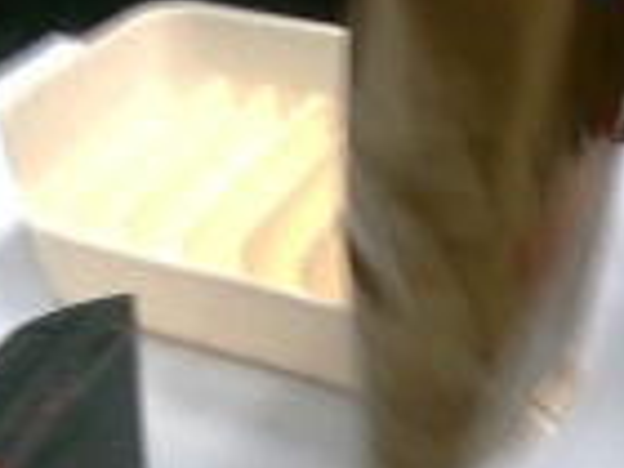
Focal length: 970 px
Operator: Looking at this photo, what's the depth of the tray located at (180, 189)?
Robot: 41 centimetres.
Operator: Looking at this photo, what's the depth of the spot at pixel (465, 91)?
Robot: 13 centimetres.
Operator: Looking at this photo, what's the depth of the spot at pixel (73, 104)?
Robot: 43 centimetres.
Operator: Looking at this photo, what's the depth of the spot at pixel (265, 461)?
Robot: 35 centimetres.
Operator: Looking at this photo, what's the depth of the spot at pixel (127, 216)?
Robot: 39 centimetres.
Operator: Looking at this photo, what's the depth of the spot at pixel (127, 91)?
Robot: 46 centimetres.
